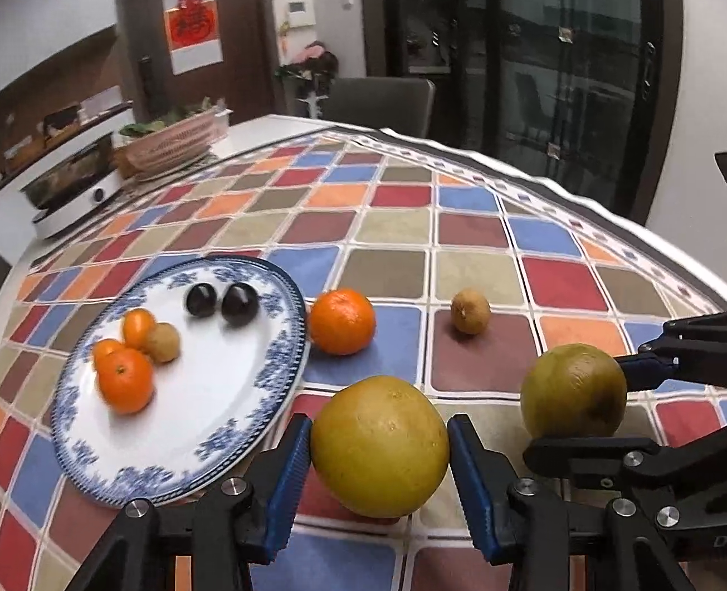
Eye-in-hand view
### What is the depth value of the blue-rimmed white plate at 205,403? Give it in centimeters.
18.2cm or so.

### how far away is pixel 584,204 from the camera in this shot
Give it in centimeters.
Roughly 36.1cm from the viewpoint.

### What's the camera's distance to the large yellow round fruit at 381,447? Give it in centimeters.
9.6cm, roughly.

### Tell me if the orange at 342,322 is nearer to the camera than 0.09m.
No

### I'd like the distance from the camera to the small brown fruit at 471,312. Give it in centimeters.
About 19.8cm.

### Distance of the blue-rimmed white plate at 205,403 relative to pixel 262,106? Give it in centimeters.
approx 247.1cm

